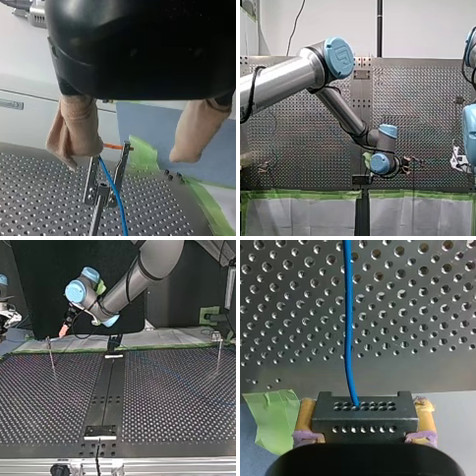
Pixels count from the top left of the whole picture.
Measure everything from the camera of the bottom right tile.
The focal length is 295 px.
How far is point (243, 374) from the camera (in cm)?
36.1
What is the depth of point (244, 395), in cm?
38.7
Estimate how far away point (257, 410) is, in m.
0.404
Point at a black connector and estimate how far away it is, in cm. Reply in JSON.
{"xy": [361, 422], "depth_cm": 10.3}
